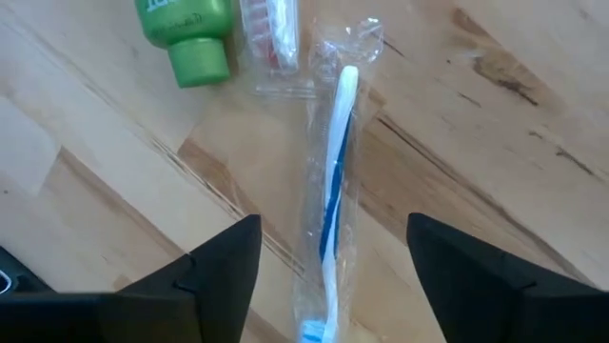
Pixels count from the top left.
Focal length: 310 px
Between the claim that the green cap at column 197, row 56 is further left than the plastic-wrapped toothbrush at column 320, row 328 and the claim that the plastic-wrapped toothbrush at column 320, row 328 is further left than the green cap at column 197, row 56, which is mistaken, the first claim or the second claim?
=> The second claim
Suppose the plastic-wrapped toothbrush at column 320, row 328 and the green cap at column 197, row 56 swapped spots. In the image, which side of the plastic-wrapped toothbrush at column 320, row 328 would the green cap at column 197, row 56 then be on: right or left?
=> Right
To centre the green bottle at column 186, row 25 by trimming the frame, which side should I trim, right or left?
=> Right
